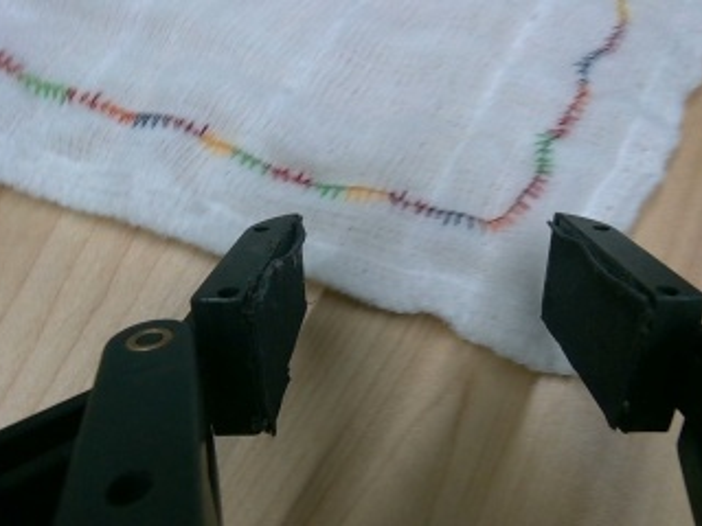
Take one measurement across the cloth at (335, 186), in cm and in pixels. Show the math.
Actual size ~ 16.8 cm
Edge pixels: (9, 186), (654, 186)
Size in the image = 654 - 9 = 645 px
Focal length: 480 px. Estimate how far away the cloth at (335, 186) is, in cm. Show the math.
Depth = focal length * actual size / size in the image = 480 * 16.8 / 645 = 12.5 cm
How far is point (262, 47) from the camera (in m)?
0.139
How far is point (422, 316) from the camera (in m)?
0.112
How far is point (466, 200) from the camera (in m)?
0.124
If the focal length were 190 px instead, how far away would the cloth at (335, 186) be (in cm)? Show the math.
Depth = focal length * actual size / size in the image = 190 * 16.8 / 645 = 4.9 cm
